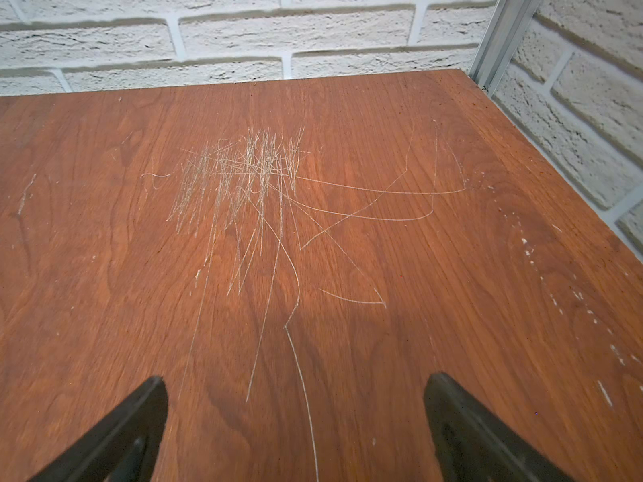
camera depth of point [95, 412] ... 0.139m
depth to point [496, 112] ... 0.328m
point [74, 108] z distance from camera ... 0.315m
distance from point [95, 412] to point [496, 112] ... 0.439m
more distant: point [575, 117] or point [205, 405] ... point [575, 117]
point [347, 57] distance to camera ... 0.375m
